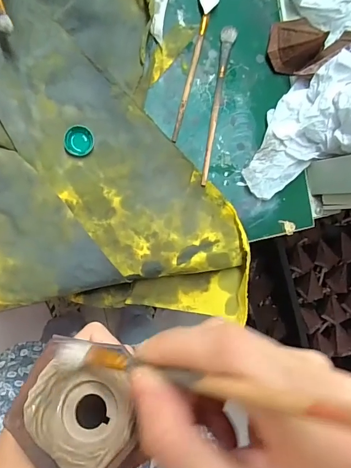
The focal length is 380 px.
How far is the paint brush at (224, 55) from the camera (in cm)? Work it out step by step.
Edges: (233, 27), (201, 185)
Physical size across the view ≈ 19.0 cm
Size in pixels = √((233 − 201)² + (185 − 27)²) = 161 px
Depth = focal length × physical size / size in pixels = 380 × 19.0 / 161 = 44.8 cm
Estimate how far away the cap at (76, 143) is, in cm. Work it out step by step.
Edges: (78, 125), (78, 157)
Physical size across the view ≈ 3.6 cm
Size in pixels = 157 − 125 = 32 px
Depth = focal length × physical size / size in pixels = 380 × 3.6 / 32 = 42.8 cm
